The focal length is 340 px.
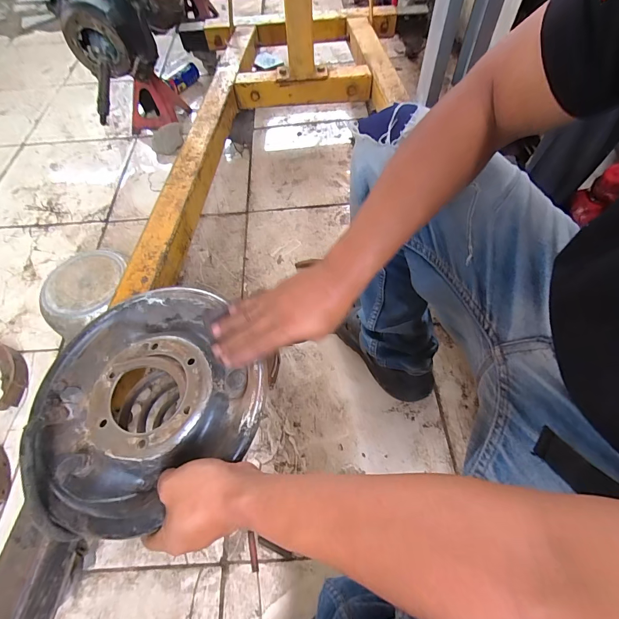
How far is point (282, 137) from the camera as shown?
1.127 m

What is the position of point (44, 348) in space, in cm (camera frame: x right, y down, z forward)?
(-58.3, 8.6, 73.9)

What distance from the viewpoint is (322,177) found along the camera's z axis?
1013mm

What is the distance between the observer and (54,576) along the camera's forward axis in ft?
1.422

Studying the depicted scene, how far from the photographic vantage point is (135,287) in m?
0.621

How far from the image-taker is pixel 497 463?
0.918 ft

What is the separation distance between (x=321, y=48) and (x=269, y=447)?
145.1cm

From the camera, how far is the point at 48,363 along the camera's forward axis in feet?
2.387

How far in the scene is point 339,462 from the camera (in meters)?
0.611

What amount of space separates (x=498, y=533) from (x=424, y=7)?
1.586 m

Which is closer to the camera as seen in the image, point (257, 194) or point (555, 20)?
point (555, 20)

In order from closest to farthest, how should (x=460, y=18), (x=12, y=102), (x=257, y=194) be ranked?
(x=460, y=18) < (x=257, y=194) < (x=12, y=102)

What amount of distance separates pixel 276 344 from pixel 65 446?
262 millimetres

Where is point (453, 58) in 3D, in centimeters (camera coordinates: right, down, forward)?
(33.5, -58.5, 78.2)

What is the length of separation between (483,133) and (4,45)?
2.012 meters

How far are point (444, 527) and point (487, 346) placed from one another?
22.2cm

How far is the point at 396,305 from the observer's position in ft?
1.757

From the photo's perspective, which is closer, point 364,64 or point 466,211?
point 466,211

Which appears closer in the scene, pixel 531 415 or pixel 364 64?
pixel 531 415

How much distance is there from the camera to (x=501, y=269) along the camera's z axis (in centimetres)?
35.8

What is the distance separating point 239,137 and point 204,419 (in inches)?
41.92

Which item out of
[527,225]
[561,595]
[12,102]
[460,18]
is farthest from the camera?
[12,102]

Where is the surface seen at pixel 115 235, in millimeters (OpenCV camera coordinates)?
(-530, -202, 916)
